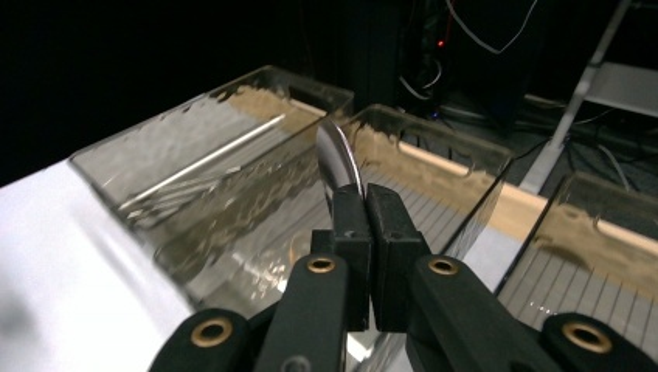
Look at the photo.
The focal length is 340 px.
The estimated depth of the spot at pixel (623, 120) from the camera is 150 centimeters.
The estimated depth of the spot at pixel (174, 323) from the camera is 27 centimeters.
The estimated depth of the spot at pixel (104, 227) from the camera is 36 centimeters.
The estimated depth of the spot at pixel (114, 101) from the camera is 95 centimeters.
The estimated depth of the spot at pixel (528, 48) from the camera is 115 centimeters.
